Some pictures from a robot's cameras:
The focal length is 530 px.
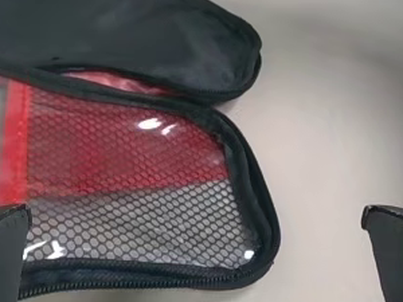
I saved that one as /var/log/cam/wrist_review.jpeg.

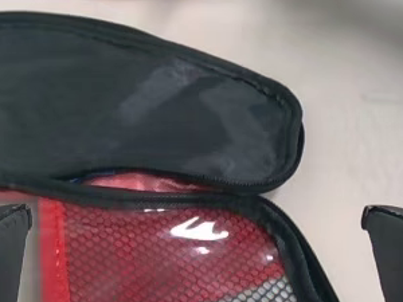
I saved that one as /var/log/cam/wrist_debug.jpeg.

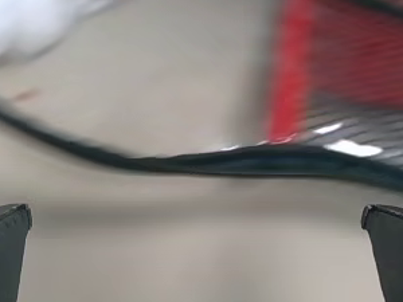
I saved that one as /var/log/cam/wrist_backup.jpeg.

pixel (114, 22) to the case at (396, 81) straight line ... 4.7 inches
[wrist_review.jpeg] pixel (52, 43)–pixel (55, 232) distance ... 5.4 inches
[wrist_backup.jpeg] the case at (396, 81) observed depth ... 8.5 inches
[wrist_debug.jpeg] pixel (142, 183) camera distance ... 9.9 inches
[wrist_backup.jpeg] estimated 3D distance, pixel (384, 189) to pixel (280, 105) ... 1.8 inches
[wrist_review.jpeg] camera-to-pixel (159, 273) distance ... 7.6 inches
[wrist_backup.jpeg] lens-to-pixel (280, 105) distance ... 7.6 inches
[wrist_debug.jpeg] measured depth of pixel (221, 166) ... 10.5 inches
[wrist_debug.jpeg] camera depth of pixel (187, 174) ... 9.9 inches
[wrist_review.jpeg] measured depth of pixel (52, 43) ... 11.6 inches
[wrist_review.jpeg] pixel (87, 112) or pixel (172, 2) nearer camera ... Pixel (87, 112)
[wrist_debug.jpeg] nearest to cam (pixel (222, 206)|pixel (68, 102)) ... Pixel (222, 206)
